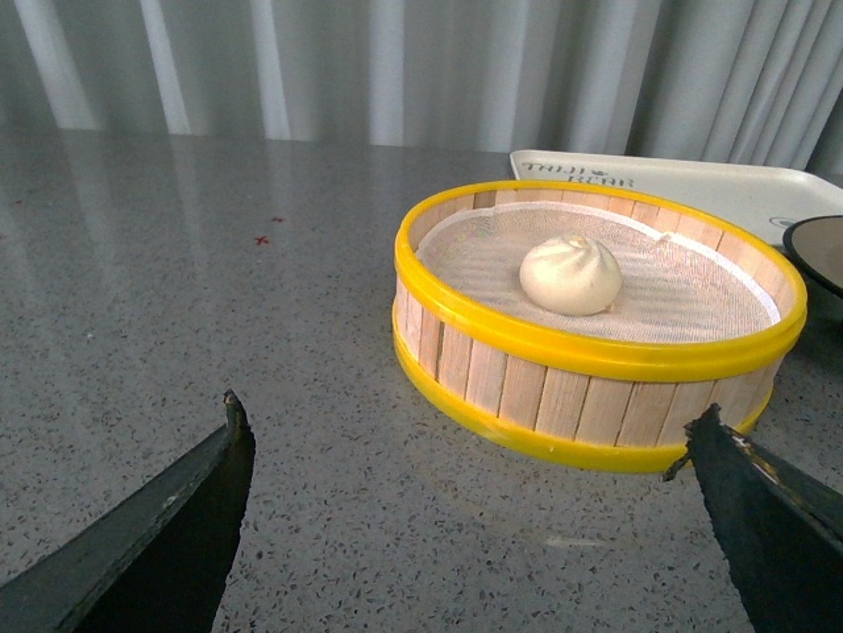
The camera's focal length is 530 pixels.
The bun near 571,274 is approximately 5.6 centimeters in width.
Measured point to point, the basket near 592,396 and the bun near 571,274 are 9.2 centimeters apart.
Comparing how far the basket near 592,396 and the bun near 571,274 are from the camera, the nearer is the basket.
